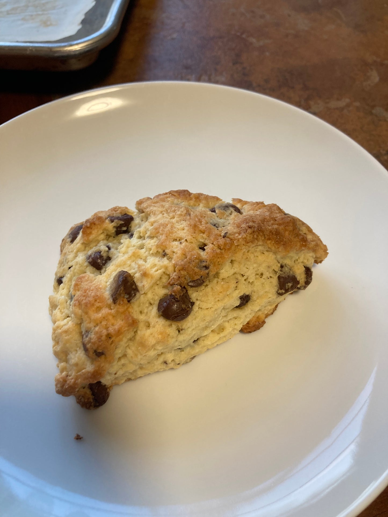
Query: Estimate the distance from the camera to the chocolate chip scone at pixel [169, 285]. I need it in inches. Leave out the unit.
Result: 6.9
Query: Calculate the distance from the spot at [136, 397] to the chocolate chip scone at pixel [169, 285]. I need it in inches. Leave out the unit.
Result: 1.9
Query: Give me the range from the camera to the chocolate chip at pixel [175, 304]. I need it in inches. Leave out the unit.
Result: 6.8
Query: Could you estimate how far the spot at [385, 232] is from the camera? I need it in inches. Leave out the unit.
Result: 8.6
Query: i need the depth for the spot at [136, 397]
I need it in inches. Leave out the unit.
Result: 7.3
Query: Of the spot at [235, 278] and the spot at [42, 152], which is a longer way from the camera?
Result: spot at [42, 152]
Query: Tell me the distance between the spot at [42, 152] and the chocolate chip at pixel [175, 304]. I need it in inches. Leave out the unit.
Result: 4.7
